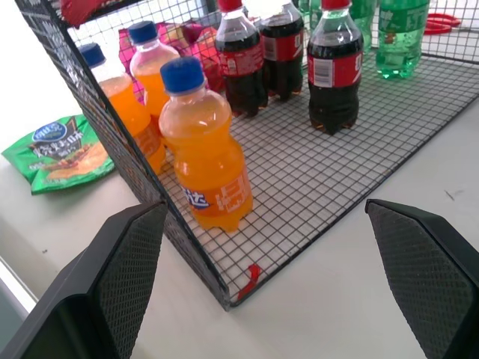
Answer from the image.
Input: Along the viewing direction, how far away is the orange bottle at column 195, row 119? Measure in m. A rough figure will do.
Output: 0.23
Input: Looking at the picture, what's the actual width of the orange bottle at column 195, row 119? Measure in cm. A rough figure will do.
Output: 5
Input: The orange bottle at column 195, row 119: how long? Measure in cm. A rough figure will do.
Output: 16
